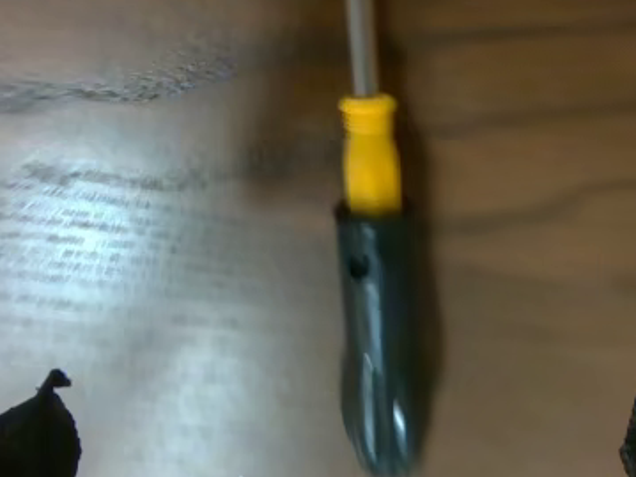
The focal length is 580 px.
Report fingertip-to-screwdriver range.
0.051 m

